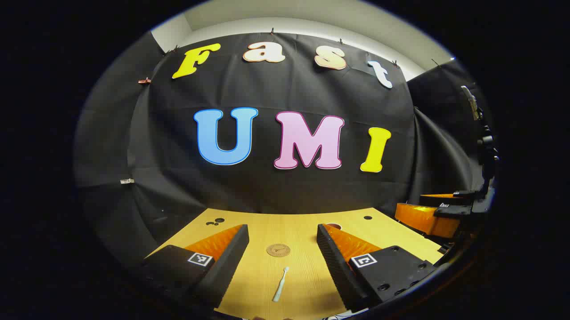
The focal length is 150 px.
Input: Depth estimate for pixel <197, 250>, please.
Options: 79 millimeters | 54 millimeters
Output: 79 millimeters
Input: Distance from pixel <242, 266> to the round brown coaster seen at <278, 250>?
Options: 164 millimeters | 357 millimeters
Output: 164 millimeters
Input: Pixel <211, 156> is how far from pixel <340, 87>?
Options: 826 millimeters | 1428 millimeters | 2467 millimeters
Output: 826 millimeters
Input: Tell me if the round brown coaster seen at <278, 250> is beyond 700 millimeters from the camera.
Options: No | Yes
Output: No
